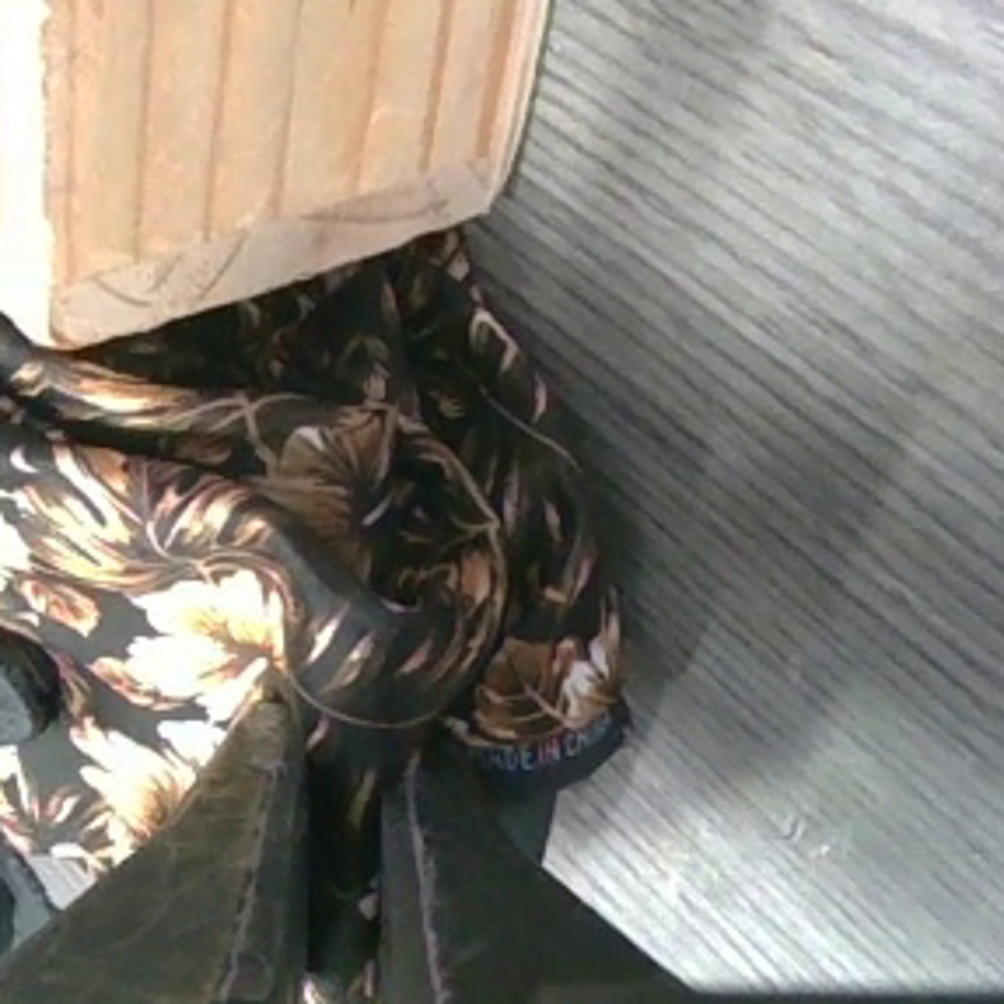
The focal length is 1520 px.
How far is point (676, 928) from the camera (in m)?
0.16
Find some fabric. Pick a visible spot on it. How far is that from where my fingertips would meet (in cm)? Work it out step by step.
Where the fingertips would meet: pixel (346, 741), depth ~ 14.9 cm
Fabric: pixel (246, 502), depth ~ 12.7 cm
Forward = object depth - fingertip depth = 12.7 - 14.9 = -2.2 cm
Right of the fingertips ~ -0.8 cm
Down from the fingertips ~ -2.3 cm
Straight-line distance = sqrt(forward**2 + right**2 + down**2) = sqrt((-2.2)**2 + (-0.8)**2 + (-2.3)**2) = 3.3 cm
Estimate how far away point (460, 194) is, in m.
0.13
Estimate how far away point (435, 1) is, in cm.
11.7
